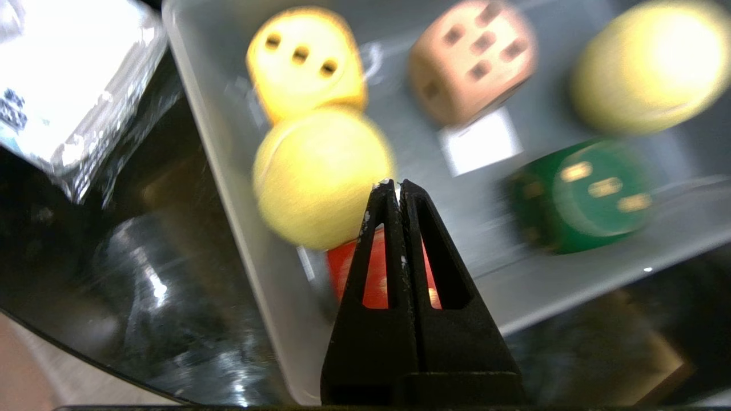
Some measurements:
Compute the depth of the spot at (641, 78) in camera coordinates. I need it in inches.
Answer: 7.1 inches.
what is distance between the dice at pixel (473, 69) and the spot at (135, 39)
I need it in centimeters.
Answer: 18.6 centimeters.
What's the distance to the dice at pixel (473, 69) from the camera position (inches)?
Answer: 7.1 inches.
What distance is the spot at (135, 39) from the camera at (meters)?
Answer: 0.209 meters.
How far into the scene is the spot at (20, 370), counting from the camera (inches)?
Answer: 23.5 inches.
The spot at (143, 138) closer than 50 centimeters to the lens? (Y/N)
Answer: Y.
